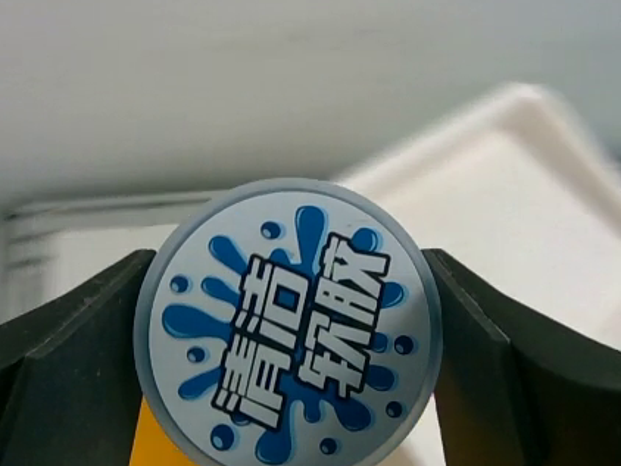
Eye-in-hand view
round container position in the image: (287, 334)
true distance the surface at (445, 125) to the surface at (94, 291) (m): 0.333
the surface at (193, 263) range from camera (m): 0.111
